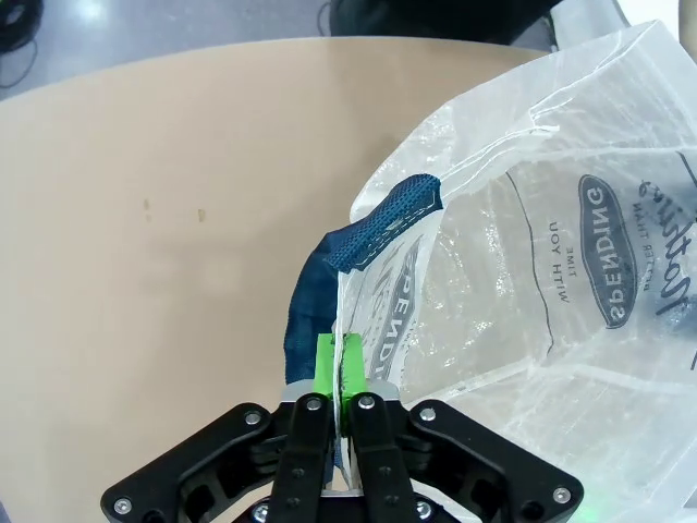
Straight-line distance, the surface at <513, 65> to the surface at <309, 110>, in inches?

11.0 in

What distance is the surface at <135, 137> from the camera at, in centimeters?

35.4 cm

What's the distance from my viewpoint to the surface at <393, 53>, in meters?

0.409 m

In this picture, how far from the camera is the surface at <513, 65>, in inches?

17.3 in

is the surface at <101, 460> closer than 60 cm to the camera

yes

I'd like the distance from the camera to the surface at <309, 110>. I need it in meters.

0.389 m

